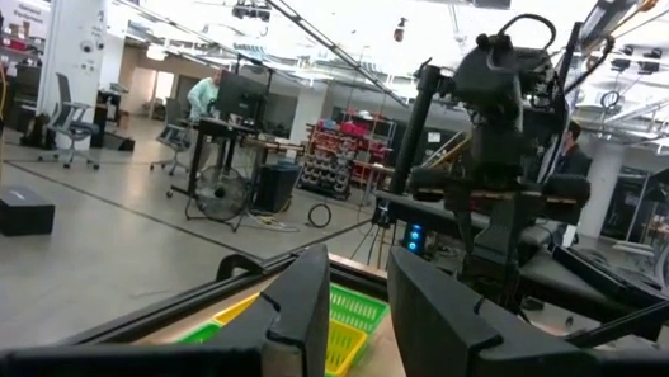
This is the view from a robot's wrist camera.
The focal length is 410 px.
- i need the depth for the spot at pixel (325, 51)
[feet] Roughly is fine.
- approximately 16 feet
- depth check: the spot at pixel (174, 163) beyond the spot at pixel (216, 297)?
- yes
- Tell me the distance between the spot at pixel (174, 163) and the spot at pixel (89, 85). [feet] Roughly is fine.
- approximately 4 feet
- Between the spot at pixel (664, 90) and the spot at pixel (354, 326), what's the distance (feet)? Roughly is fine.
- approximately 17 feet
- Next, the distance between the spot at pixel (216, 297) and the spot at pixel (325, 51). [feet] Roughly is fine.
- approximately 15 feet
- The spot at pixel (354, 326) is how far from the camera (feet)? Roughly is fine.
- approximately 2 feet
